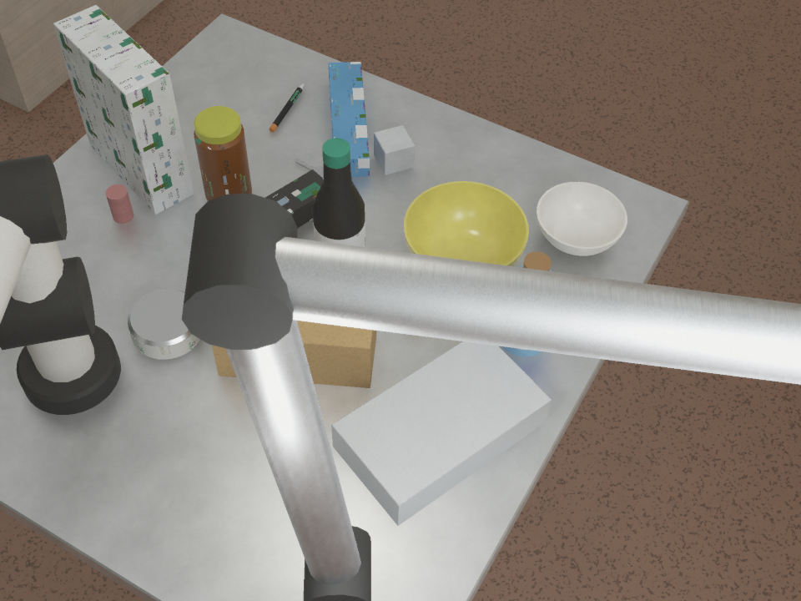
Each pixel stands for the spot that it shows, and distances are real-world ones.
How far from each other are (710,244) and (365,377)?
134.7cm

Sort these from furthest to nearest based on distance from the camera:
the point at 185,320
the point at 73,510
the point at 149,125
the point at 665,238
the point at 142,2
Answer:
the point at 142,2 → the point at 665,238 → the point at 149,125 → the point at 73,510 → the point at 185,320

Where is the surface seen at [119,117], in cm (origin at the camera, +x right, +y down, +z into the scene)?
(-34.1, -22.2, 122.6)

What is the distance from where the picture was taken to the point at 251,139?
1.417 m

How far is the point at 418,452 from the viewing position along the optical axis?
3.498 ft

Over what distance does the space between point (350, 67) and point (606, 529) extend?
0.954 meters

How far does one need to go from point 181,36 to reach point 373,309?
2.334m

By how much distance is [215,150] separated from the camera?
124.5 centimetres

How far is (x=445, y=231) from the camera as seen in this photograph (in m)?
1.311

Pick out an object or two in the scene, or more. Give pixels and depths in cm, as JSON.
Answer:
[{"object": "jar", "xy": [222, 152], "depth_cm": 124.8}]

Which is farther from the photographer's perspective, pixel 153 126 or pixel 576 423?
pixel 576 423

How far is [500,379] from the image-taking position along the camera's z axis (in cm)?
112.4

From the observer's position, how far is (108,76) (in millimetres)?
1182

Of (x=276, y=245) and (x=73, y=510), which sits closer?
(x=276, y=245)

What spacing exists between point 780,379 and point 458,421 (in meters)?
0.584

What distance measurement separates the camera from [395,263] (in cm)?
51.5

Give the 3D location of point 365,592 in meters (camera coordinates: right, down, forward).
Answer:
(-0.028, 0.237, 0.821)

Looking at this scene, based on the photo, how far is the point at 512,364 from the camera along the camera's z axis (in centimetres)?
113.7
